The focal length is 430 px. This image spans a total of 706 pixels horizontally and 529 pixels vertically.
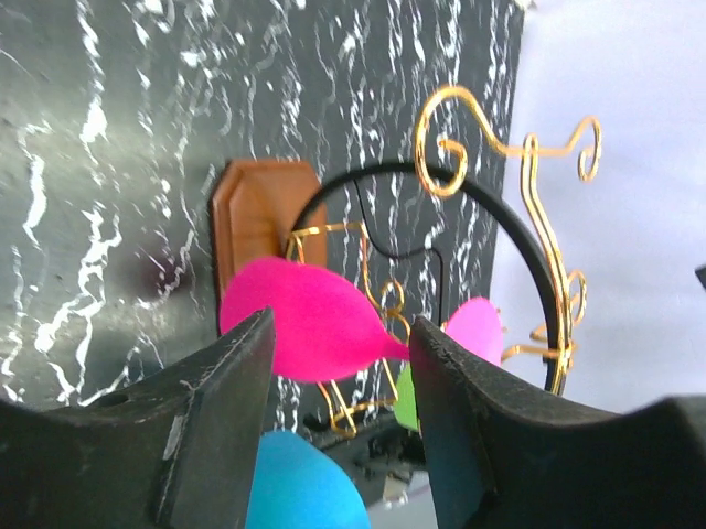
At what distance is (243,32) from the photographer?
0.39 m

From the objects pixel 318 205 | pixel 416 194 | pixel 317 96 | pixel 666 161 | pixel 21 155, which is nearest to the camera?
pixel 21 155

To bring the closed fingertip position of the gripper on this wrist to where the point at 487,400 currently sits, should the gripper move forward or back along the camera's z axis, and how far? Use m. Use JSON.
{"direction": "back", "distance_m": 0.074}

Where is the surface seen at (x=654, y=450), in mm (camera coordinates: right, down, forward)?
(26, 15, 36)

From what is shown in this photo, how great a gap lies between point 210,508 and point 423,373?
0.211 feet

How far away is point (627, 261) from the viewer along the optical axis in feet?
2.38

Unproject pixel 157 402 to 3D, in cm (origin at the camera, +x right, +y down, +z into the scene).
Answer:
(-3.2, 2.3, 7.2)

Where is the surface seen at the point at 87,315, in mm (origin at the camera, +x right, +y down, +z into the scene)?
(-199, 37, 331)

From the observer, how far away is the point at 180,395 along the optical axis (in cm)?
7.7

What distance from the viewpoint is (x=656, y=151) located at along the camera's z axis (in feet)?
2.28

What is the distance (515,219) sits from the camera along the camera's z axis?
0.909 ft

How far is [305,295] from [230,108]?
0.22m

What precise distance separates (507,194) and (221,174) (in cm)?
62.8

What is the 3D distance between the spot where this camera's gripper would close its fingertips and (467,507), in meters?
0.08

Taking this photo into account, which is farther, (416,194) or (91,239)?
(416,194)

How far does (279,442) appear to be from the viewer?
0.33m

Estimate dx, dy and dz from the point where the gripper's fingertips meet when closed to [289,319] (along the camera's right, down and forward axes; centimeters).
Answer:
(-3.2, 1.2, 11.1)

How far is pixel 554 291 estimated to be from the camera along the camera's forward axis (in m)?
0.26

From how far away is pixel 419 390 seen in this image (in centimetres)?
12.7

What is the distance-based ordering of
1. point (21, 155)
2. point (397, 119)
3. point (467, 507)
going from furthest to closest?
1. point (397, 119)
2. point (21, 155)
3. point (467, 507)

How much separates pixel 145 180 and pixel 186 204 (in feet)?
0.13

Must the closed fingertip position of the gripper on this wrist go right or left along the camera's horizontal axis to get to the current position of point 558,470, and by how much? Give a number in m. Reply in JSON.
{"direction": "right", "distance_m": 0.027}

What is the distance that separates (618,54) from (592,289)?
1.344 ft

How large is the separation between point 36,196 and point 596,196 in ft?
2.64

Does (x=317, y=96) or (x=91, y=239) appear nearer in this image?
(x=91, y=239)

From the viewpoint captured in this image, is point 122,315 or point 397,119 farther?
point 397,119

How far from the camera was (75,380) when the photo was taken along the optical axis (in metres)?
0.33
